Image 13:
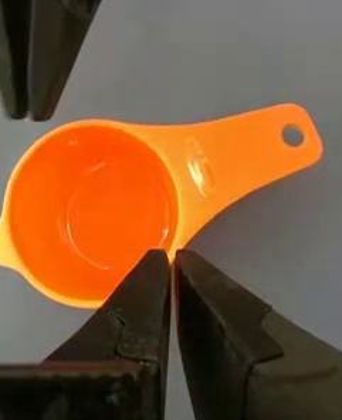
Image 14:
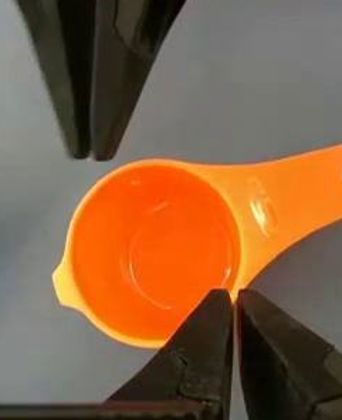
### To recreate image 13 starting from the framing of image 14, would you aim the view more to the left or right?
Right.

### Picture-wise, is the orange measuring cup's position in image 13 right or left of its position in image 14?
Left.

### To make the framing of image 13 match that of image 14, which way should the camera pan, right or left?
Left.

